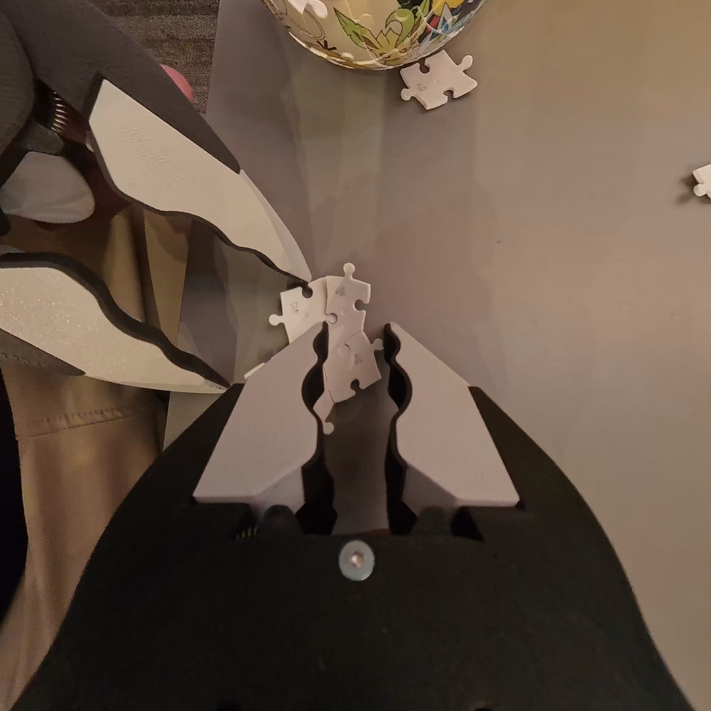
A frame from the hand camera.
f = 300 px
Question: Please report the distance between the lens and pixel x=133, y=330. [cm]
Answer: ~11.6 centimetres

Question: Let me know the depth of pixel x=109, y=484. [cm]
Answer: ~18.2 centimetres

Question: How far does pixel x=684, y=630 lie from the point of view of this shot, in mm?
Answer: ~134 millimetres

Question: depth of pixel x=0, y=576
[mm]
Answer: ~160 millimetres

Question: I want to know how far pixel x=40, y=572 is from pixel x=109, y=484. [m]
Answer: ~0.050 metres

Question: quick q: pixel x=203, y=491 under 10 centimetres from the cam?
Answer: Yep

